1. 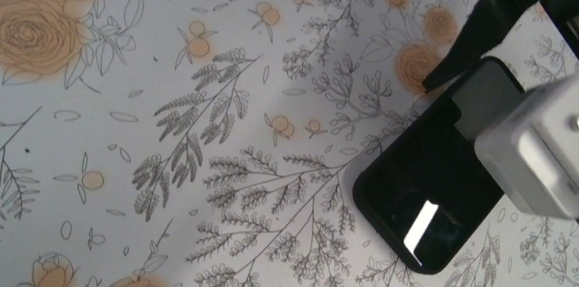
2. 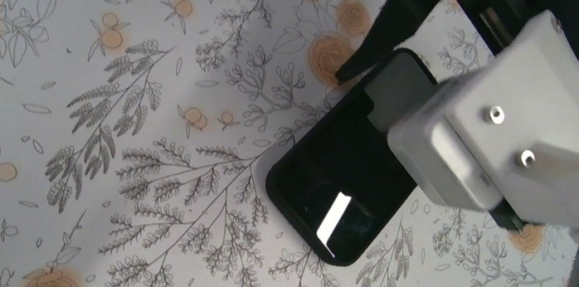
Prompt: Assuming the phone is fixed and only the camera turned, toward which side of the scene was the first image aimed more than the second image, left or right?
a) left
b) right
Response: a) left

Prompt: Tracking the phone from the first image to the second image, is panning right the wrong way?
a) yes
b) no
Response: a) yes

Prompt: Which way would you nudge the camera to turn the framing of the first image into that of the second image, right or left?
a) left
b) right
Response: b) right

